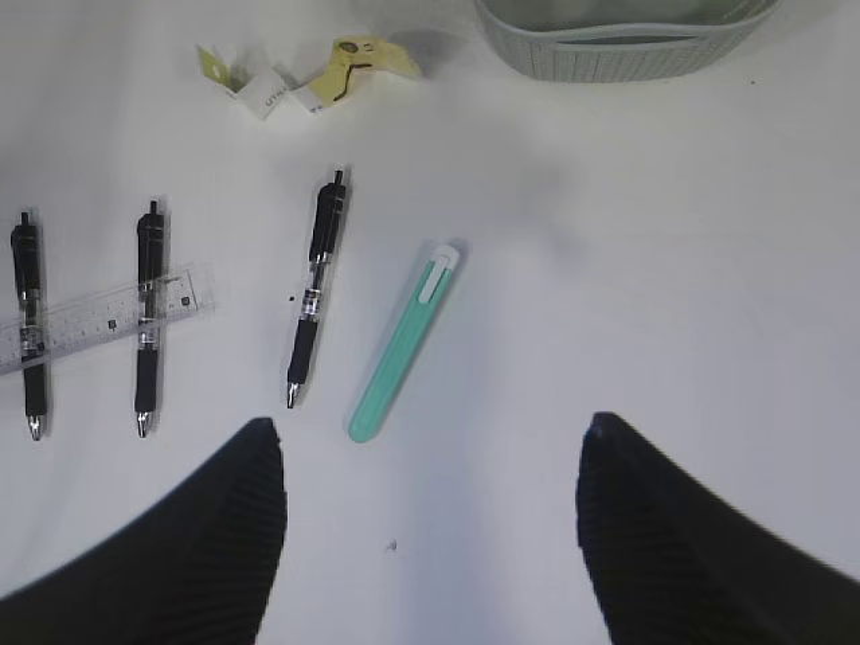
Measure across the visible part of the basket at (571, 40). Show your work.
Real span: about 12.2 cm
Edge pixels: (489, 41), (742, 41)
Span in pixels = 742 - 489 = 253 px
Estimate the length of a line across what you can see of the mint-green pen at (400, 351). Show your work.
Real span: about 12.7 cm
Edge pixels: (357, 441), (451, 247)
Span in pixels = sqrt((451 - 357)^2 + (441 - 247)^2) = 216 px
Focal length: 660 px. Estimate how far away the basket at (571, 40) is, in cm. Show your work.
Distance from the camera = focal length * real span / span in pixels = 660 * 12.2 / 253 = 31.8 cm
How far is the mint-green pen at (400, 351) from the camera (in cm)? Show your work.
Distance from the camera = focal length * real span / span in pixels = 660 * 12.7 / 216 = 38.8 cm
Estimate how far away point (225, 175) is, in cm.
42.1
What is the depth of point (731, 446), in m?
0.363
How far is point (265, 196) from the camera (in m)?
0.416
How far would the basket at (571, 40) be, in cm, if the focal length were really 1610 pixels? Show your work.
Distance from the camera = focal length * real span / span in pixels = 1610 * 12.2 / 253 = 77.6 cm
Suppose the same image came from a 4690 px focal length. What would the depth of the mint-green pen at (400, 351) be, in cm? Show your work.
Distance from the camera = focal length * real span / span in pixels = 4690 * 12.7 / 216 = 275.8 cm
